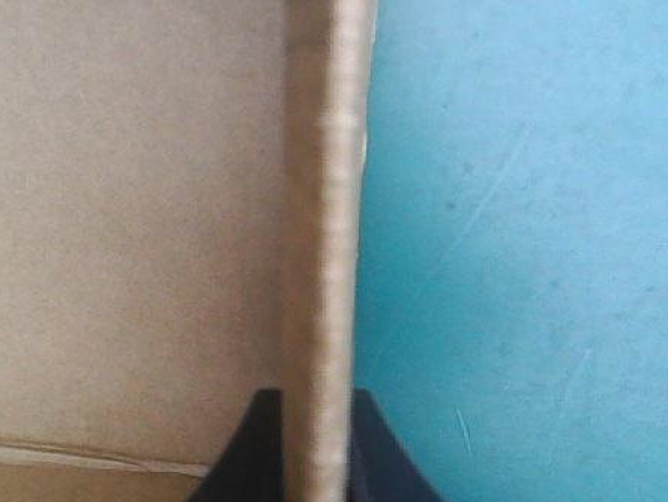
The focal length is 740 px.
### Please tell me the depth of the spot at (x=502, y=468) as seen from the camera.
In this image, the depth of the spot at (x=502, y=468) is roughly 195 millimetres.

### Is the gap between the camera and the spot at (x=577, y=244) smaller than 300 millimetres? True or false?
True.

### Which is the more faraway one, the spot at (x=482, y=220) or the spot at (x=356, y=444)?
Of the spot at (x=482, y=220) and the spot at (x=356, y=444), the one sitting further away is the spot at (x=482, y=220).

### depth from camera for the spot at (x=122, y=367)
In this image, the depth of the spot at (x=122, y=367) is roughly 188 millimetres.

### Estimate depth: the spot at (x=440, y=90).
As far as I can tell, the spot at (x=440, y=90) is 178 millimetres from the camera.

